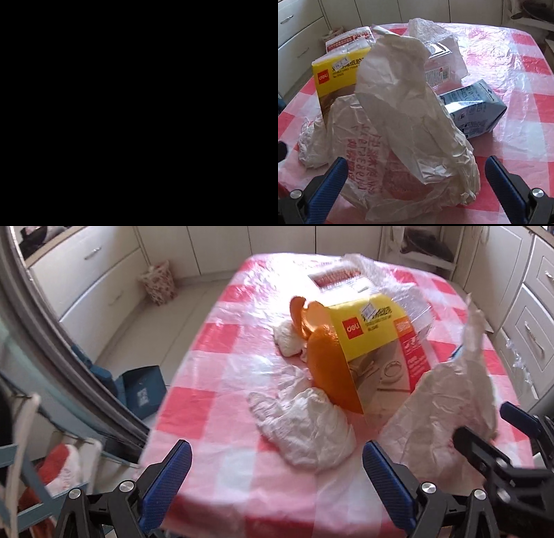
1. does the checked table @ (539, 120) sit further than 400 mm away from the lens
No.
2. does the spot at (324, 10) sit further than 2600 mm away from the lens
No.
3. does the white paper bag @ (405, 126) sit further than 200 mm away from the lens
No.
